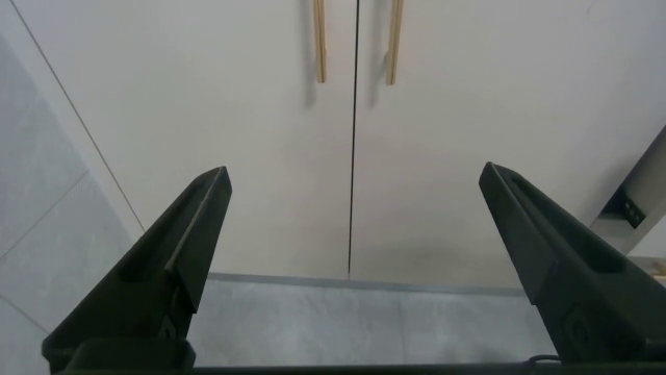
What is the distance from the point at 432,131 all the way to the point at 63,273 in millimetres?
569

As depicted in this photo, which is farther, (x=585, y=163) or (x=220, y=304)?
(x=220, y=304)

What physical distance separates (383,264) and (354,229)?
0.116 metres

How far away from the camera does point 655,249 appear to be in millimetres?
489

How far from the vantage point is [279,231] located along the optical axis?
1.963 ft

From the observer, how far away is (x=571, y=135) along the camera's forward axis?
0.447 m

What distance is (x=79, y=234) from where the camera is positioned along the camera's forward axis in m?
0.517

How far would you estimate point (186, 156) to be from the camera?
0.494 meters

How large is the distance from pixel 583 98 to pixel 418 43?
0.221 meters

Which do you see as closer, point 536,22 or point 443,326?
point 536,22

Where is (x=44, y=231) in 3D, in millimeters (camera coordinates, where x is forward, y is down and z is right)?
(459, 57, -393)

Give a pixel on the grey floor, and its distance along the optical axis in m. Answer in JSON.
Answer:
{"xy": [364, 311], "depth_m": 0.768}

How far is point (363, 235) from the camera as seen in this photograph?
0.598m

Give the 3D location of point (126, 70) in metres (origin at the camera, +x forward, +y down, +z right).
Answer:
(0.409, -0.145, -0.248)

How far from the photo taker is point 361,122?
1.455 ft

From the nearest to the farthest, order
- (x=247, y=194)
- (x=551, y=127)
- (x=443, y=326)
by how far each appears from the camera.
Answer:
1. (x=551, y=127)
2. (x=247, y=194)
3. (x=443, y=326)

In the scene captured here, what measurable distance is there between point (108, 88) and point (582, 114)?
23.66 inches

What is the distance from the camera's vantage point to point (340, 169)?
498 millimetres
